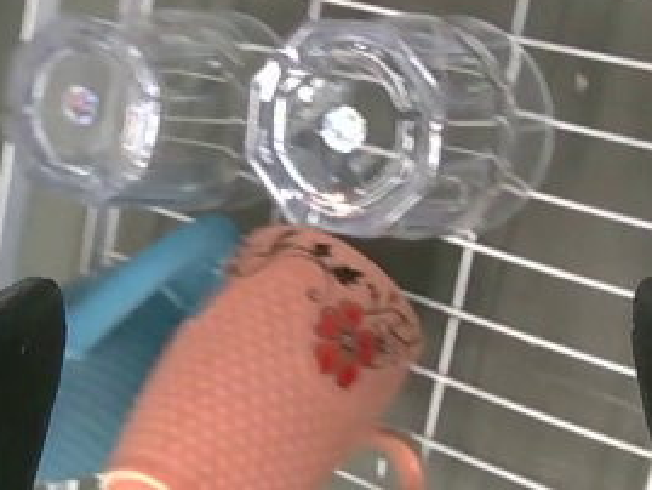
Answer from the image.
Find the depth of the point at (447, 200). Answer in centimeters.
29 cm.

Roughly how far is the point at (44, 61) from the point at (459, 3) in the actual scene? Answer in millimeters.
169 mm.

